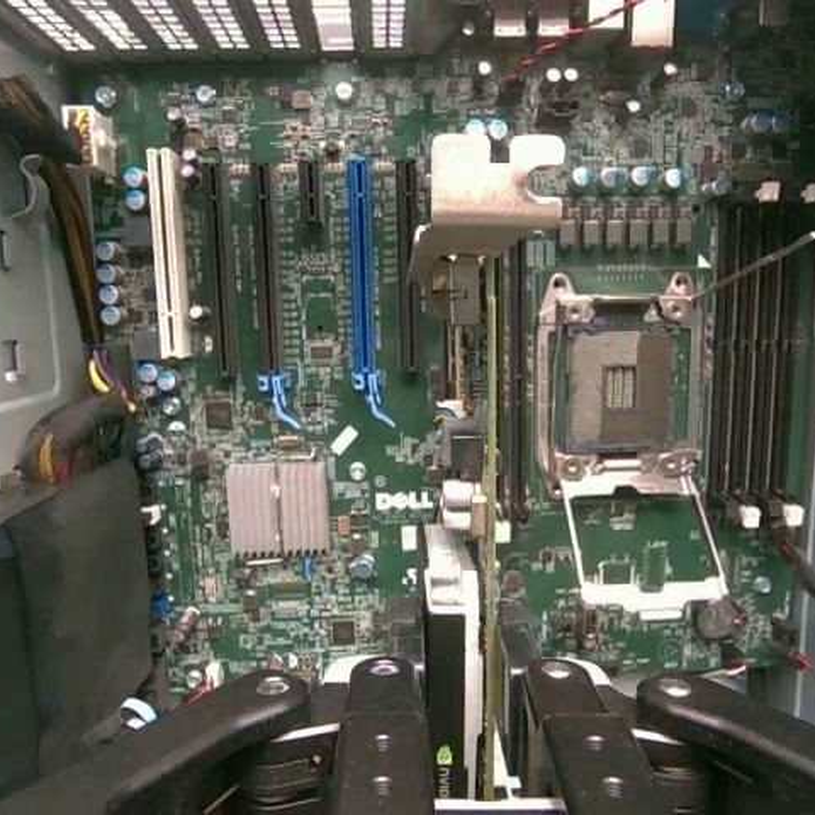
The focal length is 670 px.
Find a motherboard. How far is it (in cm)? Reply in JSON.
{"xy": [314, 394], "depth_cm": 30.0}
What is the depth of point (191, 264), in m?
0.290
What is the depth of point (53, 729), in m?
0.207
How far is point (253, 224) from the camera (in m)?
0.288
